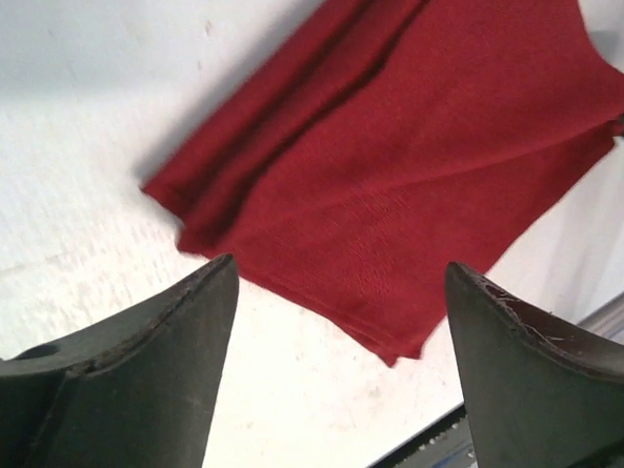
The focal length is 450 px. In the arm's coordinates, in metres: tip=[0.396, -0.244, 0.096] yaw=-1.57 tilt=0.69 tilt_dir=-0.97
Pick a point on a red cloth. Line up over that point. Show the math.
Red cloth: pixel (419, 125)
Going straight down, the gripper lands at: (253, 195)
Gap right in the image ≈ 0.100 m
Gap up in the image ≈ 0.012 m
Image right, in the arm's axes = (cos(yaw), sin(yaw)) = (cos(-1.57), sin(-1.57)) = (0.001, -1.000)
Image up, in the arm's axes = (-sin(yaw), cos(yaw)) = (1.000, 0.001)
Move = gap right × image right + gap up × image up = 0.100 × (0.001, -1.000) + 0.012 × (1.000, 0.001) = (0.012, -0.100) m
Goal = tip + move = (0.396, -0.244) + (0.012, -0.100) = (0.408, -0.344) m
Distance to move = √(0.012² + (-0.100)²) = 0.101 m
Lined up before the move (within 0.02 m)? 0.101 ≥ 0.02, so no
